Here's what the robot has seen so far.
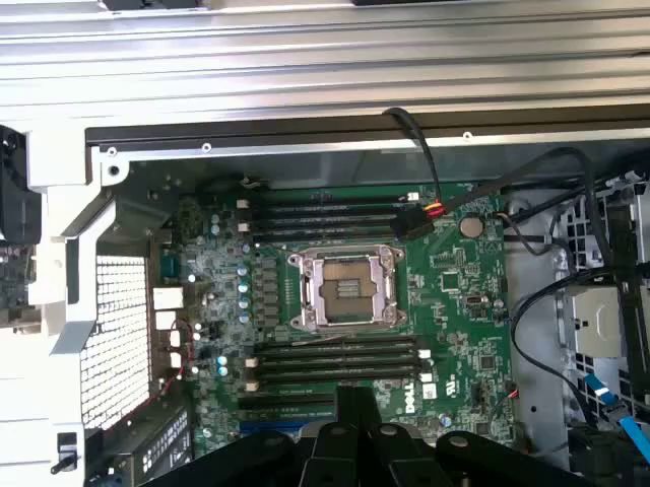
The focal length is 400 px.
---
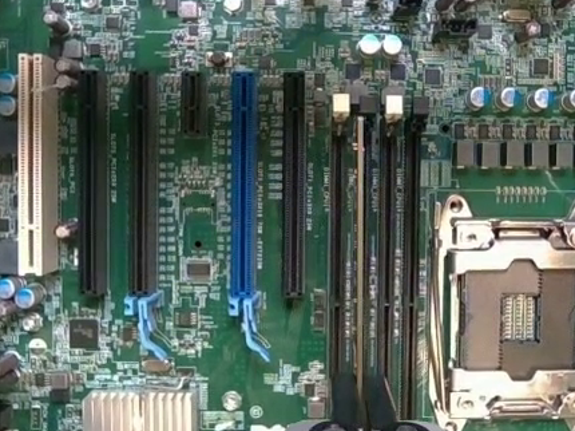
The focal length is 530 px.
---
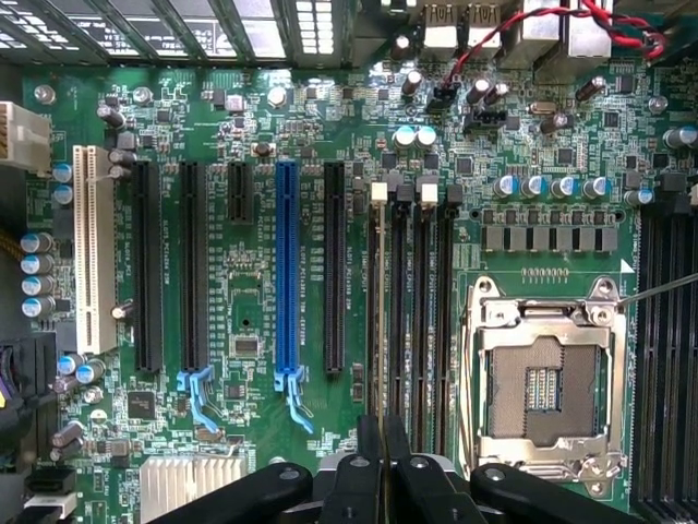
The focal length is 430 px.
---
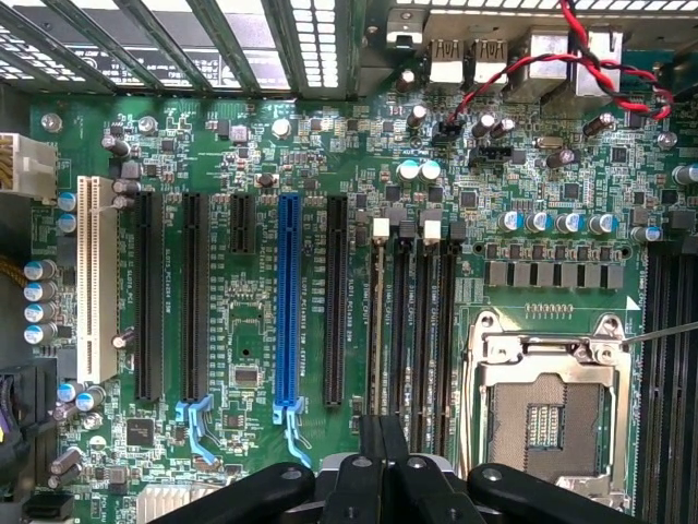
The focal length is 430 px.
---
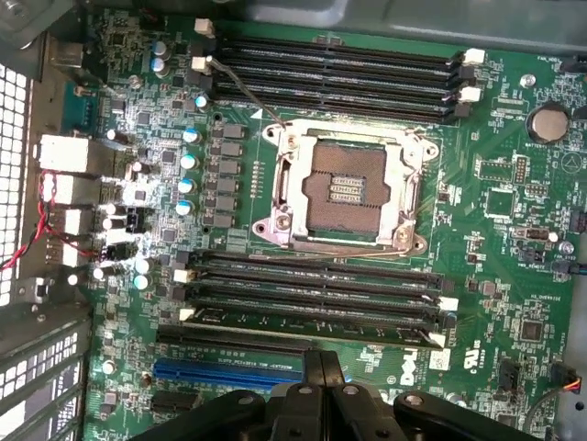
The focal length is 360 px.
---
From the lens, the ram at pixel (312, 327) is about 19.9 centimeters away.
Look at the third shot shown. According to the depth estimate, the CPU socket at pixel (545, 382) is 19.7 centimeters from the camera.
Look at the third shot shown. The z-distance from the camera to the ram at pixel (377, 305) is 19.4 centimeters.
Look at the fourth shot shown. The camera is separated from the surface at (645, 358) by 19.5 centimeters.
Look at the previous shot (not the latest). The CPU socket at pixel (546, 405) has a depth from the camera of 19.4 centimeters.
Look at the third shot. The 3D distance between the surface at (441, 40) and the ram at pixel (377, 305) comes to 11.5 centimeters.
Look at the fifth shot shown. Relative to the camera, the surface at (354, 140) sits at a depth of 21.2 centimeters.
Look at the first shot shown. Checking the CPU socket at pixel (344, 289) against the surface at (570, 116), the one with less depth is the surface at (570, 116).
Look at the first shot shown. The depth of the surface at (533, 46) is 38.8 centimeters.
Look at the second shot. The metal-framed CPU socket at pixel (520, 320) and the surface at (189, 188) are 15.2 centimeters apart.
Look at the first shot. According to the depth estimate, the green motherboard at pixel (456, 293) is 36.3 centimeters from the camera.
